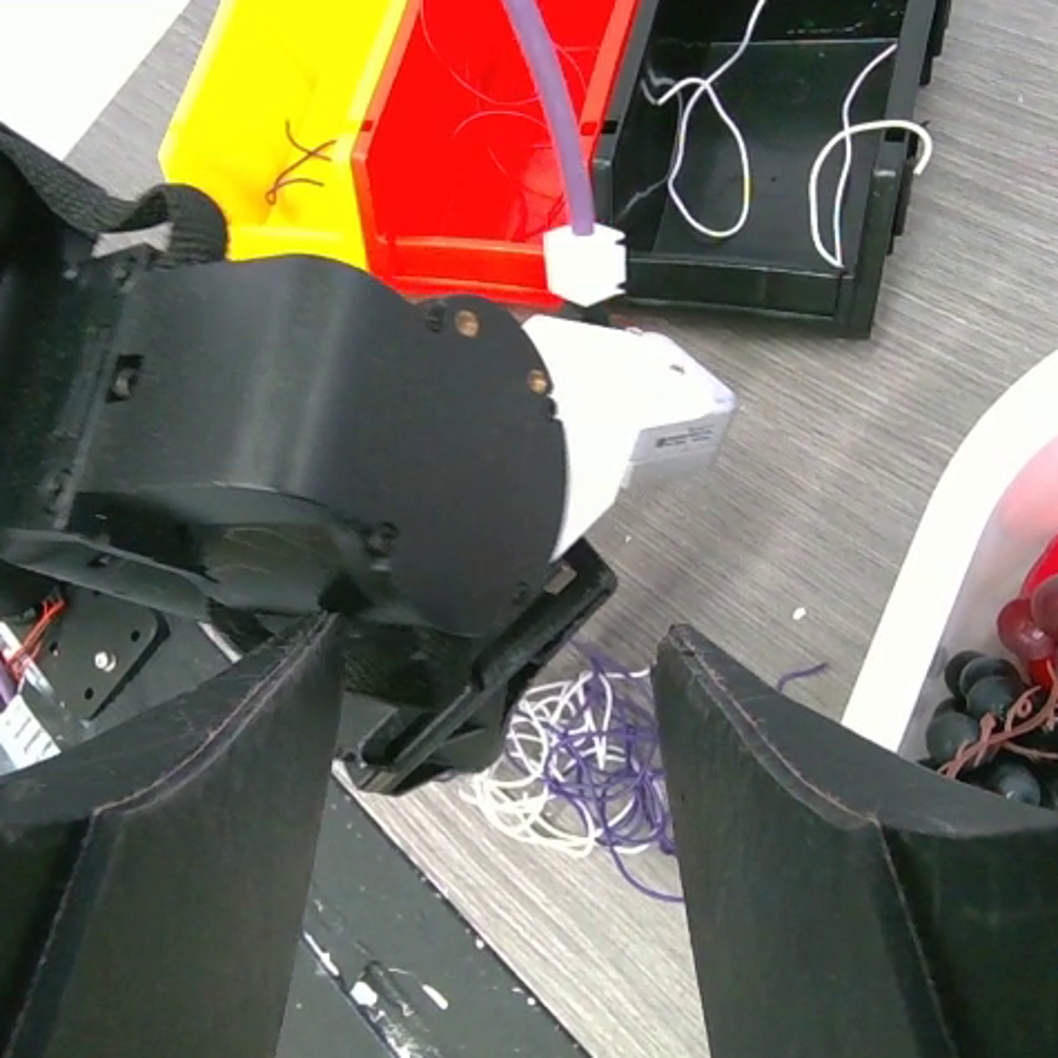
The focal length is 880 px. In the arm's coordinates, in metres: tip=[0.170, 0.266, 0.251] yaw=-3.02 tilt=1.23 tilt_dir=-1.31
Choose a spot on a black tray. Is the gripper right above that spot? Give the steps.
Black tray: pixel (811, 45)
Spot straight below the gripper: (494, 639)
Offset right in the image ≈ 0.074 m
Offset up in the image ≈ 0.332 m
Image right, in the arm's axes = (cos(yaw), sin(yaw)) = (cos(-3.02), sin(-3.02)) = (-0.993, -0.121)
Image up, in the arm's axes = (-sin(yaw), cos(yaw)) = (0.121, -0.993)
Move = offset right × image right + offset up × image up = 0.074 × (-0.993, -0.121) + 0.332 × (0.121, -0.993) = (-0.033, -0.339) m
New position = tip + move = (0.170, 0.266) + (-0.033, -0.339) = (0.137, -0.073) m
Distance to move = √((-0.033)² + (-0.339)²) = 0.341 m
Lined up (within 0.02 m)? 0.341 ≥ 0.02, so no
